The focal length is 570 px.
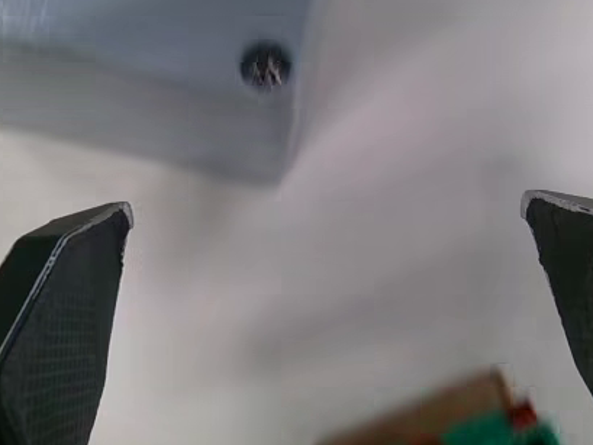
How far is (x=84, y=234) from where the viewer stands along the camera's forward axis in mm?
82

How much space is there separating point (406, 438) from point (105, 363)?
69 millimetres

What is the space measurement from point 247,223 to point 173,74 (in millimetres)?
54

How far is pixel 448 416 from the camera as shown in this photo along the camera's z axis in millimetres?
126

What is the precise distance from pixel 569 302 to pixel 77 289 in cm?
7.4

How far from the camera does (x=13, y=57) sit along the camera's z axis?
0.088 metres

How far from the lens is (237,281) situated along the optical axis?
12.8 centimetres

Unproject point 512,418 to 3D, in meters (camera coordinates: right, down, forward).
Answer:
(0.042, 0.038, 0.115)

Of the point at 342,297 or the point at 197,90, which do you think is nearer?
the point at 197,90

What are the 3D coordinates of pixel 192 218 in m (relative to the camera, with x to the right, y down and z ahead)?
(-0.024, -0.001, 0.130)

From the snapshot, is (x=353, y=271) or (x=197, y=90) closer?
(x=197, y=90)

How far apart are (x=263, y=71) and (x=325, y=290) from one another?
6.0cm

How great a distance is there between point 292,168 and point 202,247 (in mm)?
28

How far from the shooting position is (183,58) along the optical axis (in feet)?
0.268

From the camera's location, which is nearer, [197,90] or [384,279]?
[197,90]

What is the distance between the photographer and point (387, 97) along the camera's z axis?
136 mm

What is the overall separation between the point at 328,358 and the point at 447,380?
2.6cm

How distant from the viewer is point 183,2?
83 millimetres

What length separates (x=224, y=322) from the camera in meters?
0.126

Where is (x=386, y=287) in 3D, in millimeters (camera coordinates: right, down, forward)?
(20, 14, 129)

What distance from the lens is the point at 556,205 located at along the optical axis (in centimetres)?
9.4
